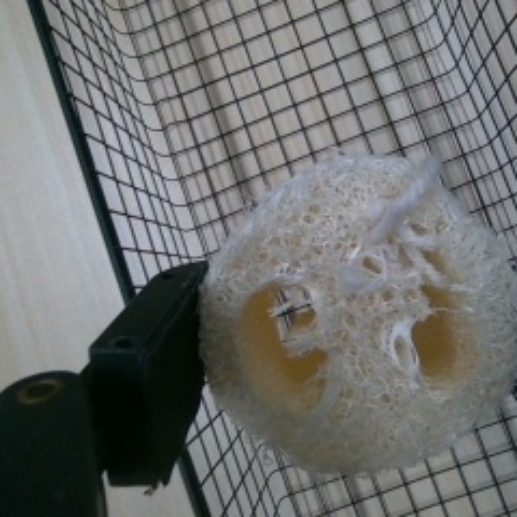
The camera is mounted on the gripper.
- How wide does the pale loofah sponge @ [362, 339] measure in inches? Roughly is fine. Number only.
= 2
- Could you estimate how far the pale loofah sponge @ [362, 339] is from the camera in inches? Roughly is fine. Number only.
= 3
